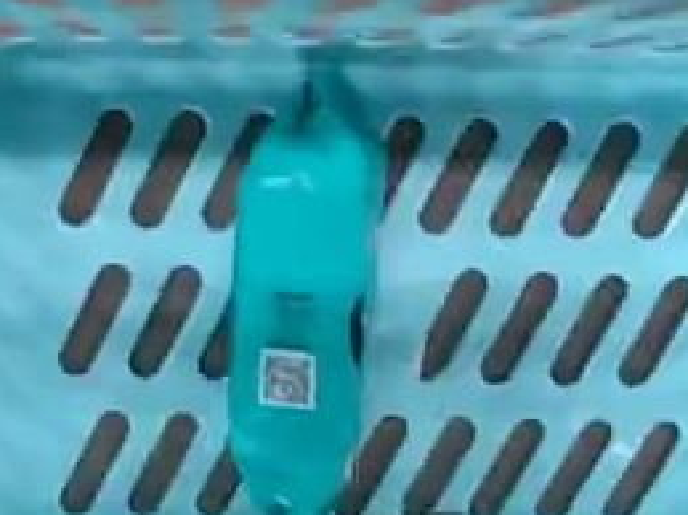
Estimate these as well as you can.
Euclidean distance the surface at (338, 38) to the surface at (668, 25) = 8.3 cm
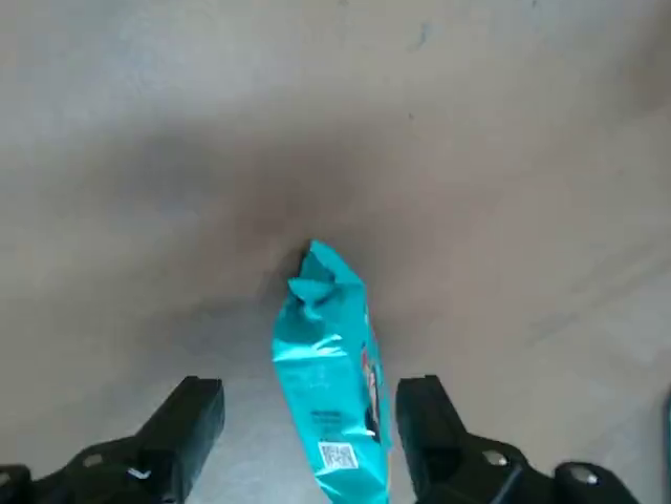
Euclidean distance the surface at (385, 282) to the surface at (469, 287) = 5.1 cm
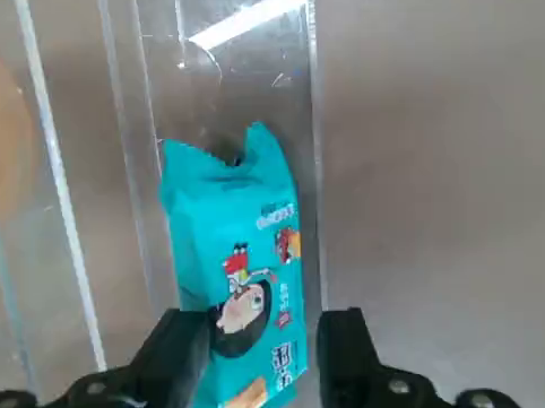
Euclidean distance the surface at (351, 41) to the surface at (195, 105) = 7.2 cm
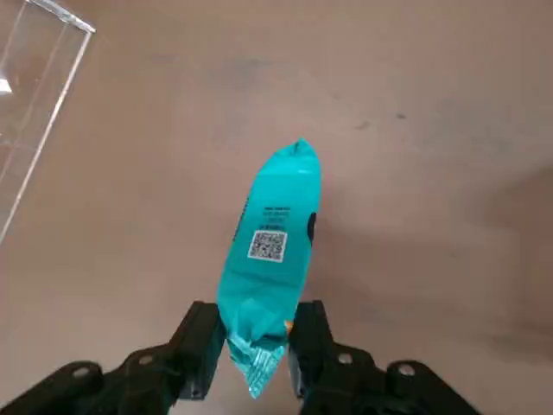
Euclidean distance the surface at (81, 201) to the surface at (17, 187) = 7.4 cm
